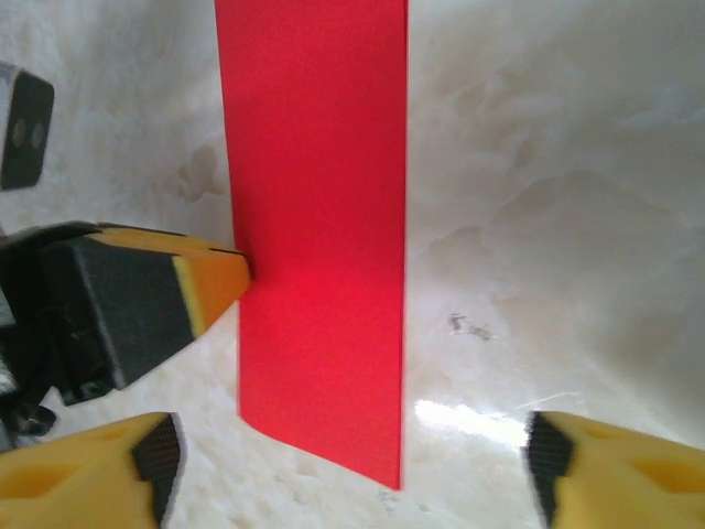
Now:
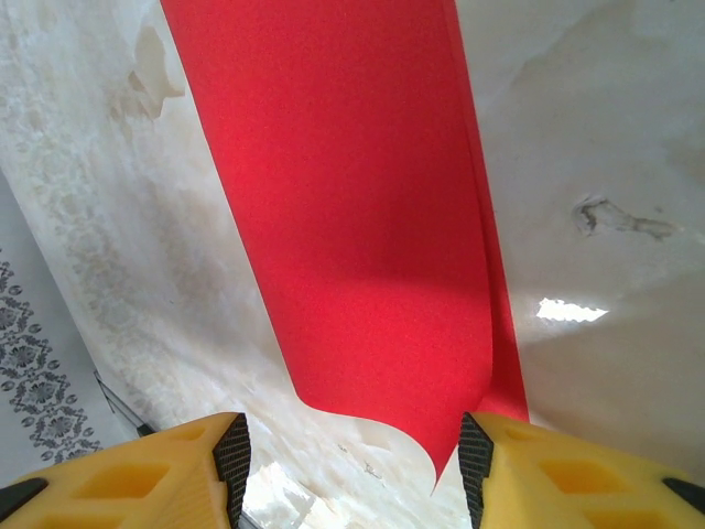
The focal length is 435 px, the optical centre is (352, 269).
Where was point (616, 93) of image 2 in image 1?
[469, 262]
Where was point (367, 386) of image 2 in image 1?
[310, 422]
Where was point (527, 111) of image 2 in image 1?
[430, 261]
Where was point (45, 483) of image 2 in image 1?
on the gripper
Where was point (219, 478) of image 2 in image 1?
on the gripper
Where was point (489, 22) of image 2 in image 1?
[417, 213]
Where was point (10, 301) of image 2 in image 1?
out of view
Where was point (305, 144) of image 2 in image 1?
[303, 248]
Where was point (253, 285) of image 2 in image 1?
[235, 337]
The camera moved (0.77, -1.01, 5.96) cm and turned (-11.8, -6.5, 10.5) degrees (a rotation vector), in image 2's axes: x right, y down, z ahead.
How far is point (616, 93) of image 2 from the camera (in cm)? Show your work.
Same point in image 1: (469, 262)
Lens distortion: small
With the camera's turn undone = (469, 262) rotated by (11.8, 6.5, -10.5) degrees = (516, 141)
Disparity in x = 516 - 616 = -100 px
Pixels from centre = 516 - 352 = 164 px
Depth = (focal length * move right - pixels from centre * move ahead) / disparity = (435 * 0.77 - 164 * 5.96) / (-100) = (334.95 - 977.44) / (-100) = -642.49 / (-100) = 6.4 cm
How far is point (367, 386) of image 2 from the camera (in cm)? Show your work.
Same point in image 1: (310, 422)
Lens distortion: small
With the camera's turn undone = (310, 422) rotated by (11.8, 6.5, -10.5) degrees = (379, 327)
Disparity in y = 327 - 386 = -59 px
Pixels from centre = 327 - 269 = 58 px
Depth = (focal length * move down - pixels from centre * move ahead) / disparity = (435 * (-1.01) - 58 * 5.96) / (-59) = (-439.35 - 345.68) / (-59) = -785.03 / (-59) = 13.3 cm
